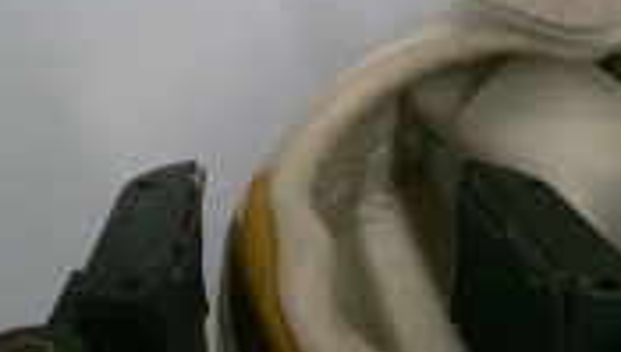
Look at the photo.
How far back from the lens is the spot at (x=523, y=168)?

97 mm.

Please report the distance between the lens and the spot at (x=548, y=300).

74 mm.

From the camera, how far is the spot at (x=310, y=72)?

165 mm.

